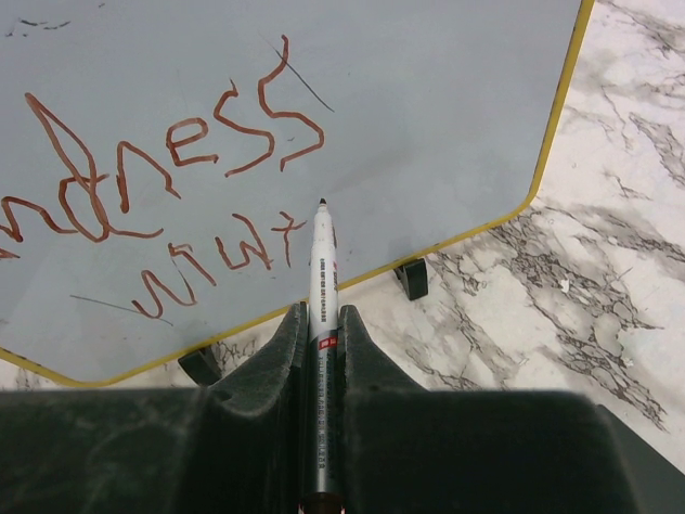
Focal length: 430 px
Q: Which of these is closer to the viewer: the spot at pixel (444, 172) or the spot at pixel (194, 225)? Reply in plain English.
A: The nearer one is the spot at pixel (194, 225).
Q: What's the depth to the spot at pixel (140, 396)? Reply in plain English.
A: Around 3.5 cm.
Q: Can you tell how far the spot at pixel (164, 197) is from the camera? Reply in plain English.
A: Roughly 16.7 cm from the viewpoint.
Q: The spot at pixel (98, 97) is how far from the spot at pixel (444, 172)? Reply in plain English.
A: Around 15.1 cm.
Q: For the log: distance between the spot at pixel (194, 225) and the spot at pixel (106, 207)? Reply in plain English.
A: About 3.5 cm apart.
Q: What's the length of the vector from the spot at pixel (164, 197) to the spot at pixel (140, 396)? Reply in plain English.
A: I get 14.7 cm.
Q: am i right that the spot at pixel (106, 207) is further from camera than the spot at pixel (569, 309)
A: No
